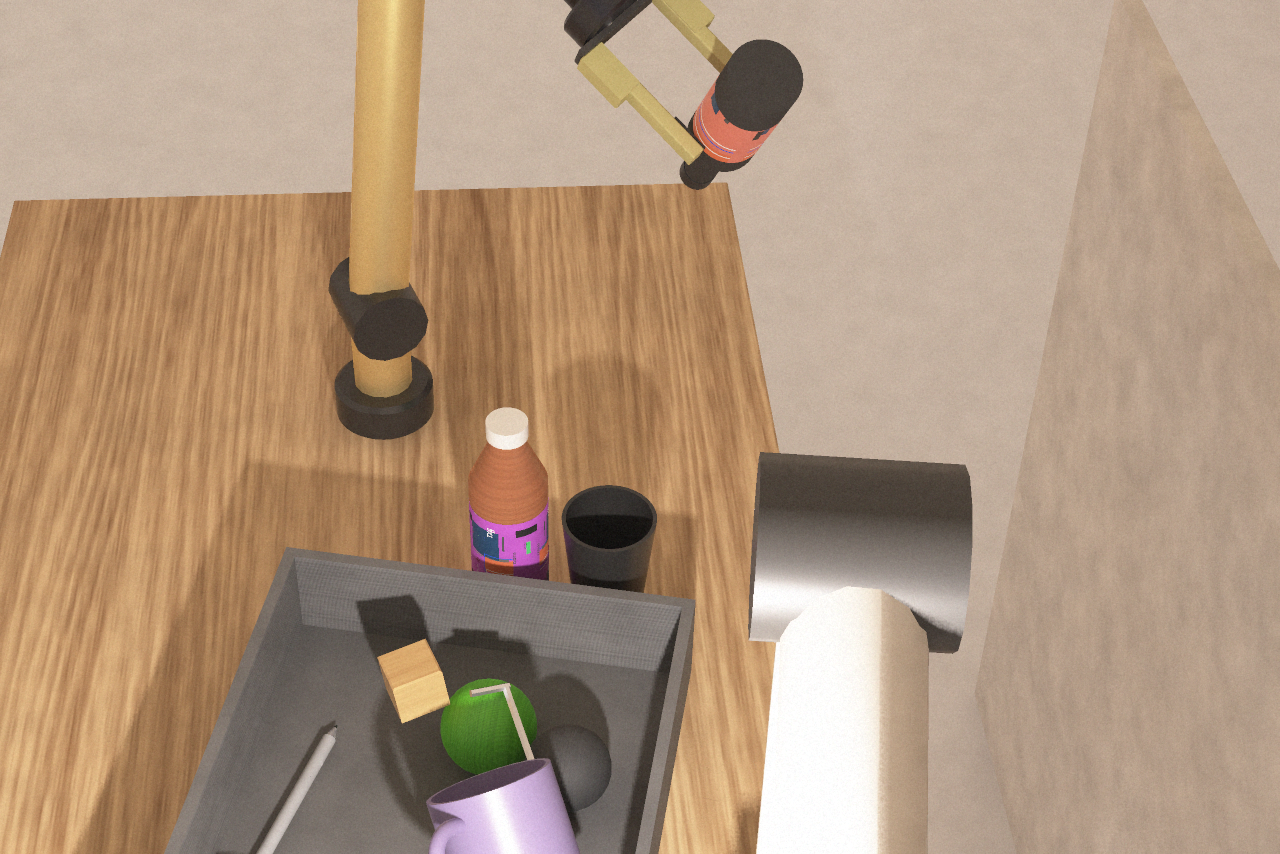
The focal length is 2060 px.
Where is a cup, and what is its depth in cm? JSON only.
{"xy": [609, 529], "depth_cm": 153.7}
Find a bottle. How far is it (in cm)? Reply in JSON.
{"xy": [742, 109], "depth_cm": 157.1}
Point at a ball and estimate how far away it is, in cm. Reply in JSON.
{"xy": [485, 728], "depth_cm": 139.4}
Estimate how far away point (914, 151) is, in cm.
342.1
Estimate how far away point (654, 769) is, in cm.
135.4
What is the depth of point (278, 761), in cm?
144.2
